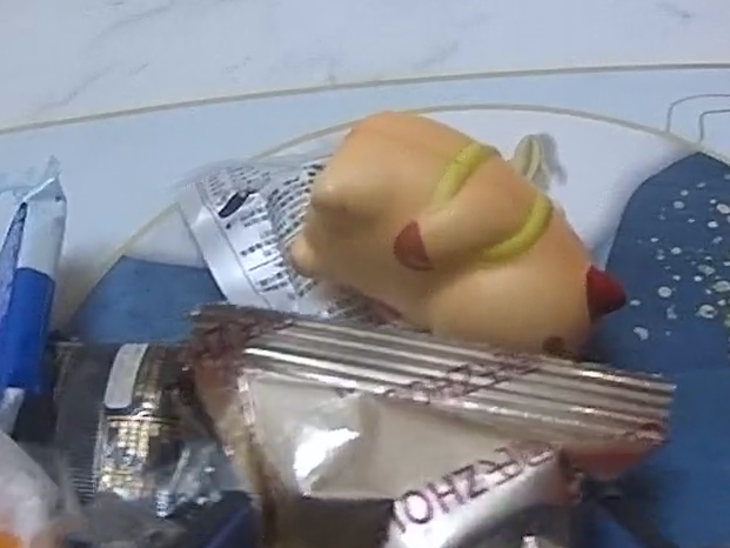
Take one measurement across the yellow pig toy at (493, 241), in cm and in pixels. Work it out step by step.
True span: about 7.4 cm
Endpoints: (312, 183), (617, 282)
Span in the image = sqrt((617 - 312)^2 + (282 - 183)^2) = 321 px
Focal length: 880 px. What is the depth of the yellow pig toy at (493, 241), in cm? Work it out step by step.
Distance from the camera = focal length * true span / span in the image = 880 * 7.4 / 321 = 20.3 cm
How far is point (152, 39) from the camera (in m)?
0.357
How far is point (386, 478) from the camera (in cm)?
13.8
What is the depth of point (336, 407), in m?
0.146
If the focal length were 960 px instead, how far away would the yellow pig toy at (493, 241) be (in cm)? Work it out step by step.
Distance from the camera = focal length * true span / span in the image = 960 * 7.4 / 321 = 22.1 cm
